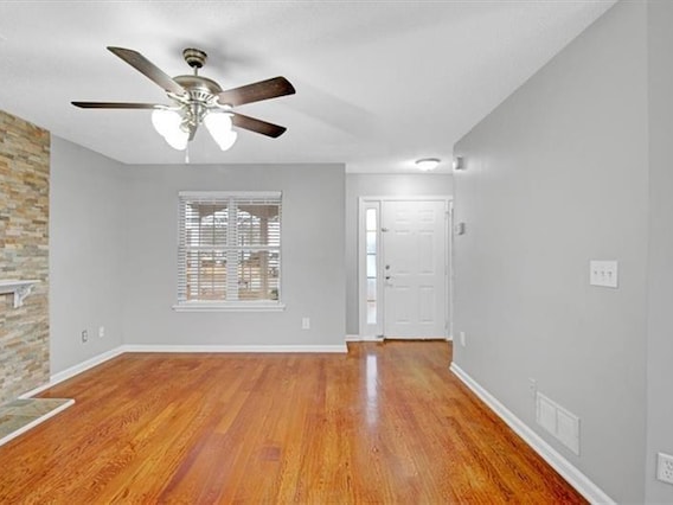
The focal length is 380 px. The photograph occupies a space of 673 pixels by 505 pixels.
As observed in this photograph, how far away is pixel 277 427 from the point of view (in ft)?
8.81

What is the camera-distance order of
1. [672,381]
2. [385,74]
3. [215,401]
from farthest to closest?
[215,401], [385,74], [672,381]

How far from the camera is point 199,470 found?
7.07ft

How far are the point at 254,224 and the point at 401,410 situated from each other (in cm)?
284

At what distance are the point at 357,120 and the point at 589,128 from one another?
1.75 m

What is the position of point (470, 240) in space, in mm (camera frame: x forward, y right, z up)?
(3579, 1240, 115)

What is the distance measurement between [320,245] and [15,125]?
316 cm

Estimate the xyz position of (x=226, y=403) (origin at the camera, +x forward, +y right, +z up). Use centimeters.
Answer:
(309, -91, -124)

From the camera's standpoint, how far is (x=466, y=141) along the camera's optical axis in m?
3.69

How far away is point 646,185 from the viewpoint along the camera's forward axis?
1612 millimetres

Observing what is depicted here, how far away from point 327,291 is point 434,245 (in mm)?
1786

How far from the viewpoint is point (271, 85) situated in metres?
1.78

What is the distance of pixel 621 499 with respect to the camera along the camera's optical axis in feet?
5.75

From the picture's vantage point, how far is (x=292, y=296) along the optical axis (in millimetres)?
4729

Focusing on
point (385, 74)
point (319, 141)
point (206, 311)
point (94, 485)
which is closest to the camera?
point (94, 485)

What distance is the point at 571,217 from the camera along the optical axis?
210 centimetres

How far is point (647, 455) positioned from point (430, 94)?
236 cm

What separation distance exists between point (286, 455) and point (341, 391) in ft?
3.78

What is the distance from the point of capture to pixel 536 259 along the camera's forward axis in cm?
247

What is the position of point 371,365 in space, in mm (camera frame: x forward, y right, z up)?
(4236, 382, -1256)

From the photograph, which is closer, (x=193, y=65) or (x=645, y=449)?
(x=645, y=449)

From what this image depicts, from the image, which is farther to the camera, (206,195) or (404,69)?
(206,195)

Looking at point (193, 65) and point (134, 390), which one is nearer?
point (193, 65)
